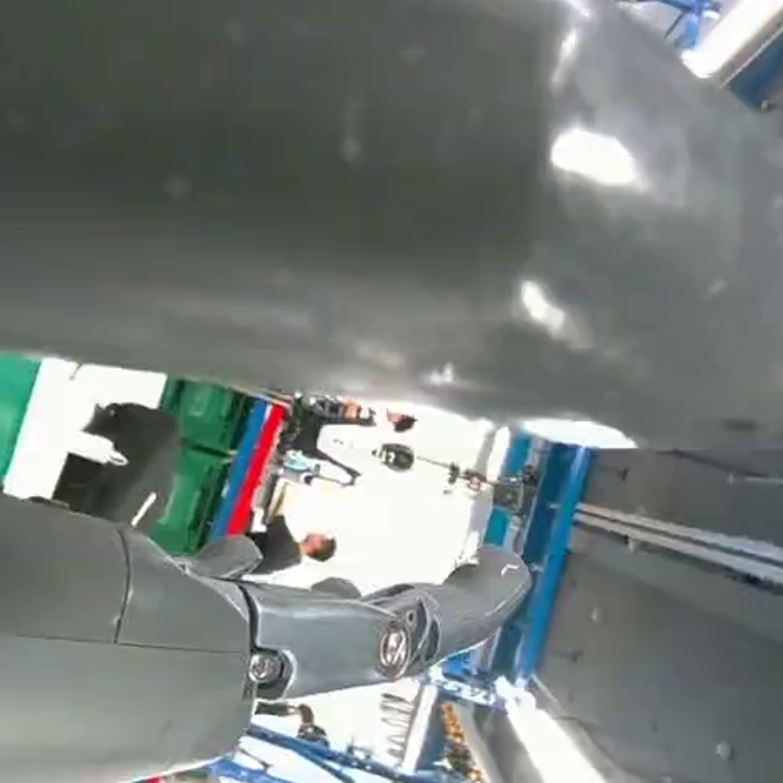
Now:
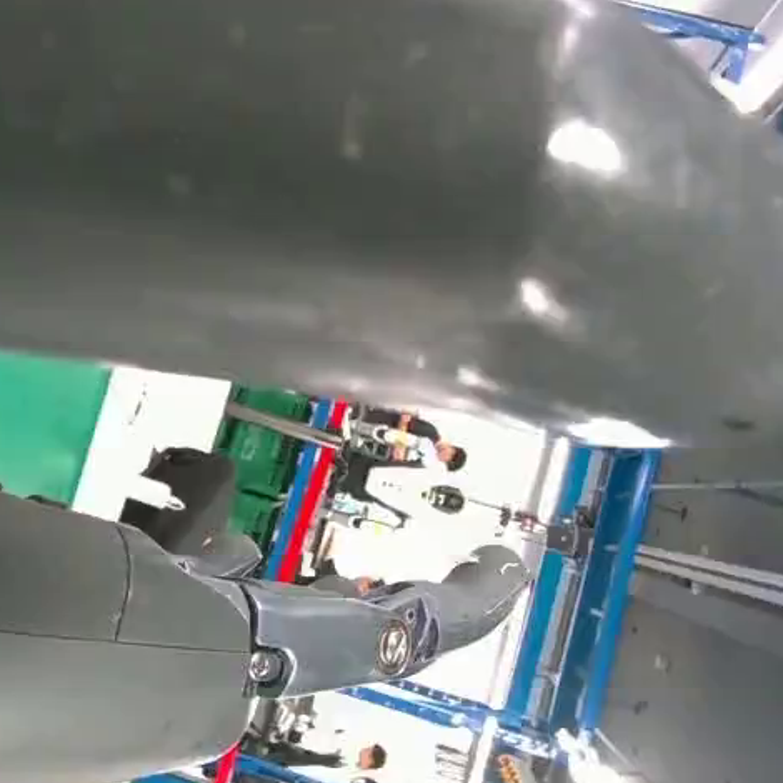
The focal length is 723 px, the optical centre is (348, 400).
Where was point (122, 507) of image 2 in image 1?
[63, 463]
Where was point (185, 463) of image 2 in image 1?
[130, 419]
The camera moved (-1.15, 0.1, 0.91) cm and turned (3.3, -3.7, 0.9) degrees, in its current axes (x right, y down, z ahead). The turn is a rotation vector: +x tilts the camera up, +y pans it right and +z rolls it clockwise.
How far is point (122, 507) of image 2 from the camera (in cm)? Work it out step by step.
Same point in image 1: (63, 463)
Lens distortion: small
Corrected for the turn = (63, 463) rotated by (-3.3, 3.7, -0.9) degrees = (115, 507)
Parallax in x = 115 - 122 = -7 px, too small to triangulate
Depth by eye: about 89.3 cm
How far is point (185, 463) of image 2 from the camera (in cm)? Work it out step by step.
Same point in image 1: (130, 419)
Lens distortion: small
Corrected for the turn = (130, 419) rotated by (-3.3, 3.7, -0.9) degrees = (180, 463)
Parallax in x = 180 - 185 = -5 px, too small to triangulate
Depth by eye: about 95.1 cm
